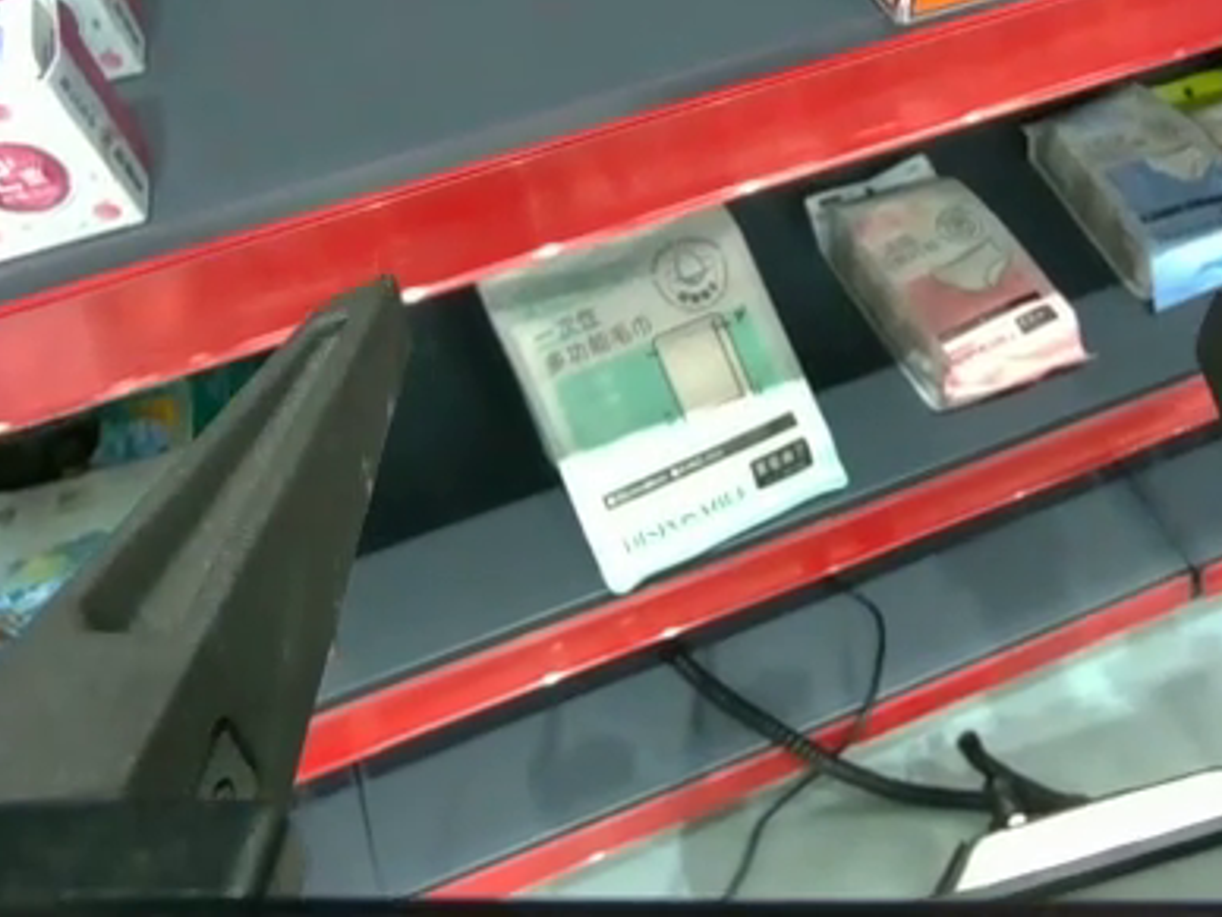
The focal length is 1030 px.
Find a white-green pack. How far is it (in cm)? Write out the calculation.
Position in the image: (666, 395)
Endpoints: (546, 441), (782, 335)
Size in the image = sqrt((782 - 546)**2 + (441 - 335)**2) = 259 px
Physical size ~ 16.7 cm
Depth = focal length * physical size / size in the image = 1030 * 16.7 / 259 = 66.4 cm
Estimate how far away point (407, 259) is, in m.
0.349
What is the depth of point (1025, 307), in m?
0.742
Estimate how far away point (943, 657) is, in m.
1.027
